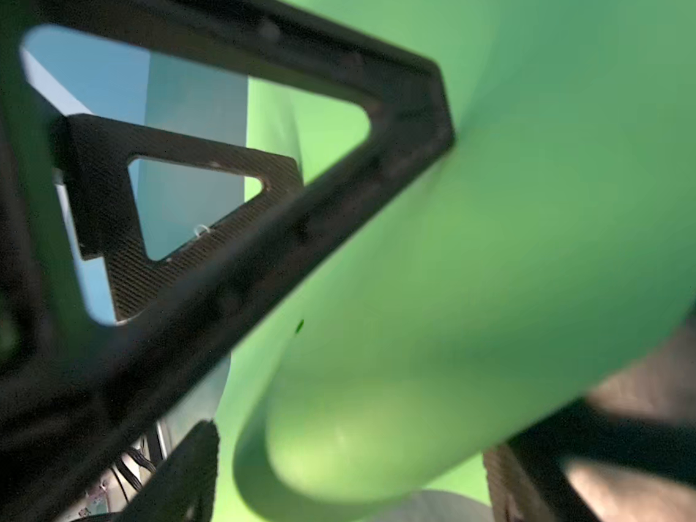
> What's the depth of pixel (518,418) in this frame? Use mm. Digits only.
89
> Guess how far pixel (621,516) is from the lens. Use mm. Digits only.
84
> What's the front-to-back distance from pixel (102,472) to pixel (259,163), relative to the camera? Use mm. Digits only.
106
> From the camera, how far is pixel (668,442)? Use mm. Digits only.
76
